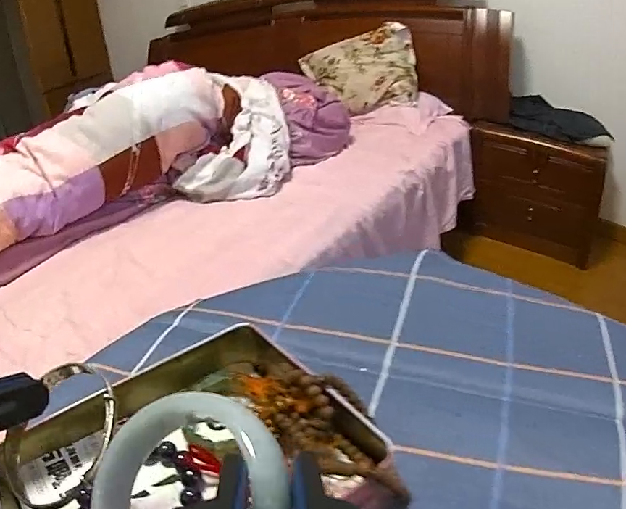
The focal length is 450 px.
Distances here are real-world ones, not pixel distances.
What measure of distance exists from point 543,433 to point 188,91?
41.34 inches

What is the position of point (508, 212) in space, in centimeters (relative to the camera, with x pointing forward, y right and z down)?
(163.2, 76.4, -19.3)

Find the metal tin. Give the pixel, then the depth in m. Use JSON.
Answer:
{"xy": [74, 417], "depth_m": 0.236}

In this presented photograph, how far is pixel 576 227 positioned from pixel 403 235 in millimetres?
841

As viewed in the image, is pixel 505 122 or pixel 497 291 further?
pixel 505 122

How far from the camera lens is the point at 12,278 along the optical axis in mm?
814

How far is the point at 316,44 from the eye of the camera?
1899mm

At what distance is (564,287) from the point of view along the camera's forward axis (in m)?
1.43

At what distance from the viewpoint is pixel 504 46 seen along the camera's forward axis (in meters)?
1.49

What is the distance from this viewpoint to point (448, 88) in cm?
167.3

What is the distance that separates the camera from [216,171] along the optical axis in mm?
1028

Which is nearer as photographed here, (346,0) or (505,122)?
(505,122)

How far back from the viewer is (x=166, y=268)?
0.77 meters

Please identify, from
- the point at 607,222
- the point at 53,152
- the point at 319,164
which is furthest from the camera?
the point at 607,222

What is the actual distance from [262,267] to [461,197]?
1026 millimetres

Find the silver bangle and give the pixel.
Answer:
[111, 410]

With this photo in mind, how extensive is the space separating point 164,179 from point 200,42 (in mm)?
1581

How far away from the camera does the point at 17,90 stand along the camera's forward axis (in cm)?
247.3

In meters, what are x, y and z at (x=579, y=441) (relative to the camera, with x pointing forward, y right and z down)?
(0.240, 0.184, 0.112)

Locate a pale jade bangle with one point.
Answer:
(198, 431)
